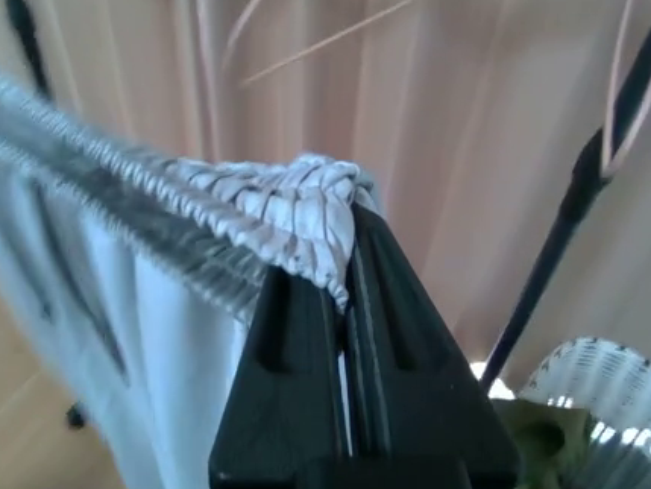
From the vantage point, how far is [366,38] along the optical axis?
761mm

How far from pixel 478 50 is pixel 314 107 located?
0.27 m

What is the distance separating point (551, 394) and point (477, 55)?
1.650ft

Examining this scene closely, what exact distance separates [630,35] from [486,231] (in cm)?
40.4

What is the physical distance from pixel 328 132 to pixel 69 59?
53.6cm

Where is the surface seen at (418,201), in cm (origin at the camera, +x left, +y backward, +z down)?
(-17.4, -94.9, -8.2)

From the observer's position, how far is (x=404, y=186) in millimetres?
932

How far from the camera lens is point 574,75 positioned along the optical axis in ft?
2.37

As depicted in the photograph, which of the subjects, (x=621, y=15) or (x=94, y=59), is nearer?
(x=621, y=15)

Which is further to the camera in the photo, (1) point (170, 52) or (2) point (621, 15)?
(1) point (170, 52)

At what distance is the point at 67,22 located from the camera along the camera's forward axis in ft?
2.86

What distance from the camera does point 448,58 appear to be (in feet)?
2.46

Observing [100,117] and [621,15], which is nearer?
[621,15]

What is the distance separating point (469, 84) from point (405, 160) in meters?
0.17

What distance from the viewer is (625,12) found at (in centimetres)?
64.8

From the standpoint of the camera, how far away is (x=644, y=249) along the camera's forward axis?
901 millimetres

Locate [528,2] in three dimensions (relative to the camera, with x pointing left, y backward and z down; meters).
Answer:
(-0.273, -0.673, -0.326)

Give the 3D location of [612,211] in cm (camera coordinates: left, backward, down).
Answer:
(-48.5, -86.1, -5.6)

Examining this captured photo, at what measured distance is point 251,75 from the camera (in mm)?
854

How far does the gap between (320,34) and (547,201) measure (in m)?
0.48

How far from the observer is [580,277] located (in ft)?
3.18
